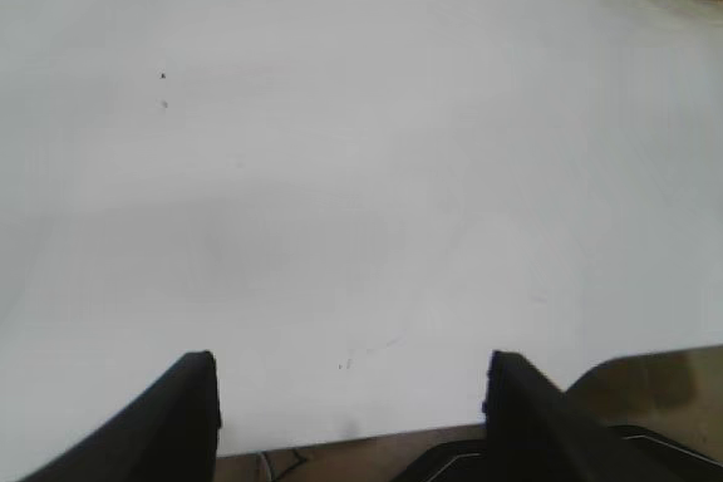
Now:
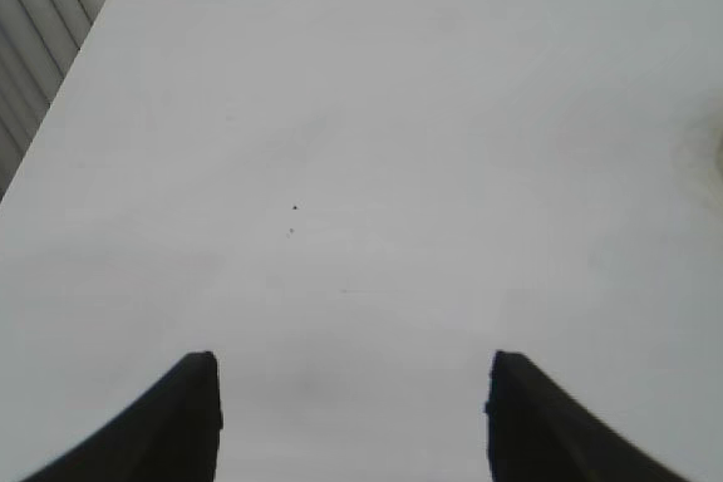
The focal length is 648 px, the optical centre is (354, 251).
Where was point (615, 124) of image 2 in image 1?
out of view
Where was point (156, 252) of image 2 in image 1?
[11, 143]
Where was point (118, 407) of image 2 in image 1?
[17, 323]
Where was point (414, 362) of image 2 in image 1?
[323, 217]
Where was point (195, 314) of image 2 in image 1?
[75, 207]
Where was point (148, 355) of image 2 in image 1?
[35, 262]
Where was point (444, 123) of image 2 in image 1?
out of view
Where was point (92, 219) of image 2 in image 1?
out of view
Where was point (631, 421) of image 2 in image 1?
[542, 237]
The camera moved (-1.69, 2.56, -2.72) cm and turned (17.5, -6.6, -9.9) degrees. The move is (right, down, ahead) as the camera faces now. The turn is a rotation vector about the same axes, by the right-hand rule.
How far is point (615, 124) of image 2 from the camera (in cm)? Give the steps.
Same point in image 1: out of view, so can't triangulate
Estimated depth ≈ 47.0 cm
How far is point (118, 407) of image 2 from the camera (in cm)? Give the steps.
Same point in image 1: (17, 323)
Lens distortion: small
Corrected for the turn = (17, 323) rotated by (-17.5, 6.6, 9.9) degrees = (63, 470)
Parallax in y = 470 − 407 = 63 px
Pixels from centre = 470 − 251 = 219 px
Depth = (focal length × move down − pixels from centre × move ahead) / parallax = (648 × 2.56 − 219 × (-2.72)) / 63 = (1658.88 − (-595.68)) / 63 = 2254.56 / 63 = 35.8 cm
